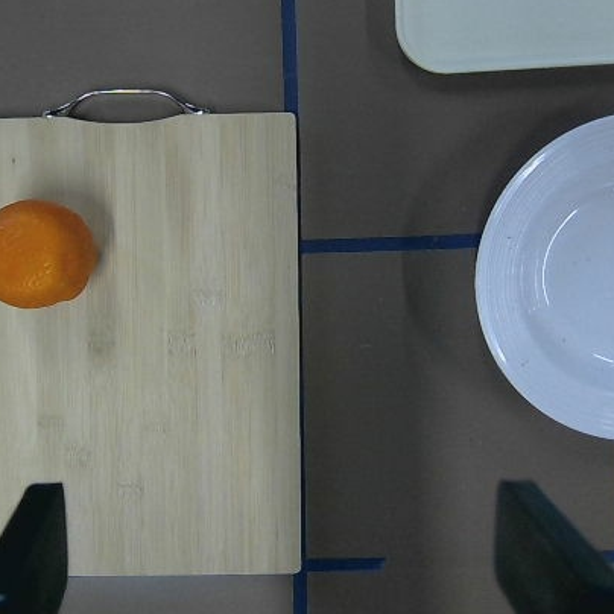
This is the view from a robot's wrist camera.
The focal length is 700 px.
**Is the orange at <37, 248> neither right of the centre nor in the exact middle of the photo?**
yes

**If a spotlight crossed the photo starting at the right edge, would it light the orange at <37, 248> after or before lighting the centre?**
after

